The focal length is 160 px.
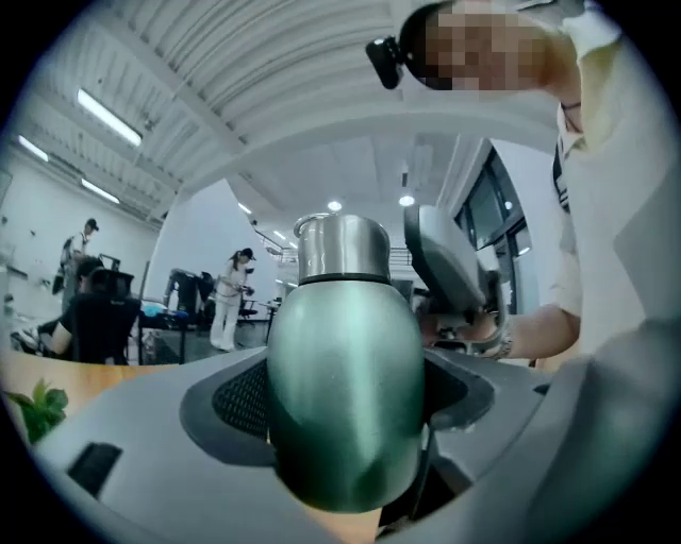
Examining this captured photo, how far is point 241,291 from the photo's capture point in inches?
72.50

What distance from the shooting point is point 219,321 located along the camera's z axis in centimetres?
168.8

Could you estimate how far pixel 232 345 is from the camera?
1697 millimetres

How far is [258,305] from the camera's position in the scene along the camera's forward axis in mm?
3458

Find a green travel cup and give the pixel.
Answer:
(346, 361)
